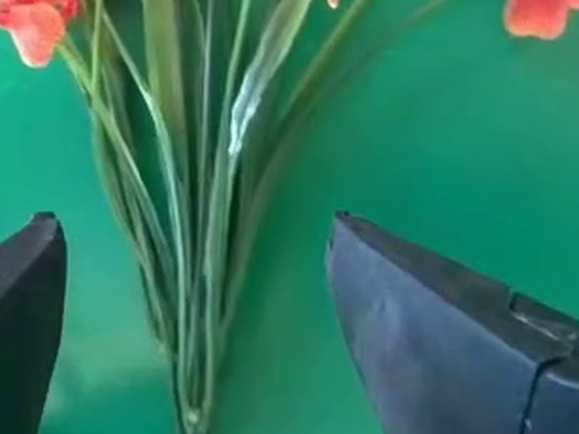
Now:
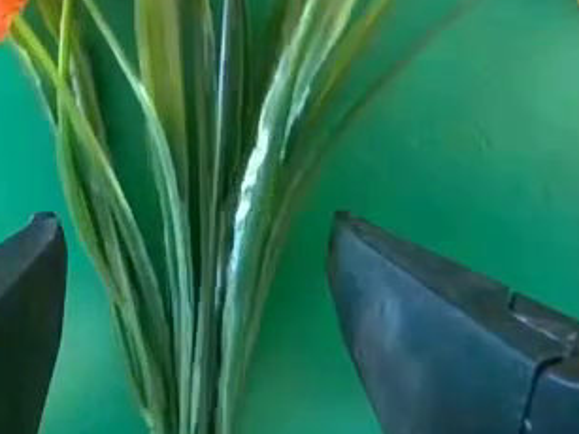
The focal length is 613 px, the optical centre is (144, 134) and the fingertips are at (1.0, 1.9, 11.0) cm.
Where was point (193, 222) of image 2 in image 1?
[192, 200]
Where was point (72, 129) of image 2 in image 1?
[104, 126]
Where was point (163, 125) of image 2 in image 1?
[166, 124]
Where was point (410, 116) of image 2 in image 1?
[375, 122]
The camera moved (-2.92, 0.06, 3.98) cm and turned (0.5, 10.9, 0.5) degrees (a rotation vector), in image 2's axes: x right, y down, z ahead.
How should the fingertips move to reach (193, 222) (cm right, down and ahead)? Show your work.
Same point in image 1: (192, 200)
Lens distortion: small
Without the rotation = (192, 200) rotated by (-0.5, -10.9, -0.5) degrees = (76, 206)
Disparity in x = 76 - 193 = -117 px
Pixels from centre = 76 - 144 = -68 px
Depth = (focal length * move right - pixels from centre * move ahead) / disparity = (613 * (-2.92) - (-68) * 3.98) / (-117) = (-1789.96 - (-270.64)) / (-117) = -1519.32 / (-117) = 13.0 cm
Right of the camera = (x - centre x) * depth / focal length = (193 - 144) * 13.0 / 613 = 1.0 cm
Down from the camera = (y - centre y) * depth / focal length = (222 - 134) * 13.0 / 613 = 1.9 cm
Offset = (right, down, depth) - fingertips = (1.0, 1.9, 13.0) - (1.0, 1.9, 11.0) = (0.0, 0.0, 2.0) cm
Between the fingers? no
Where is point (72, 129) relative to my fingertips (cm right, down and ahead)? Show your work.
Same point in image 1: (104, 126)
Lens distortion: small
Without the rotation = (104, 126) rotated by (-0.5, -10.9, -0.5) degrees = (-16, 132)
Disparity in x = -16 - 72 = -88 px
Pixels from centre = -16 - 144 = -160 px
Depth = (focal length * move right - pixels from centre * move ahead) / disparity = (613 * (-2.92) - (-160) * 3.98) / (-88) = (-1789.96 - (-636.8)) / (-88) = -1153.16 / (-88) = 13.1 cm
Right of the camera = (x - centre x) * depth / focal length = (72 - 144) * 13.1 / 613 = -1.5 cm
Down from the camera = (y - centre y) * depth / focal length = (129 - 134) * 13.1 / 613 = -0.1 cm
Offset = (right, down, depth) - fingertips = (-1.5, -0.1, 13.1) - (1.0, 1.9, 11.0) = (-2.5, -2.0, 2.1) cm
Between the fingers? no
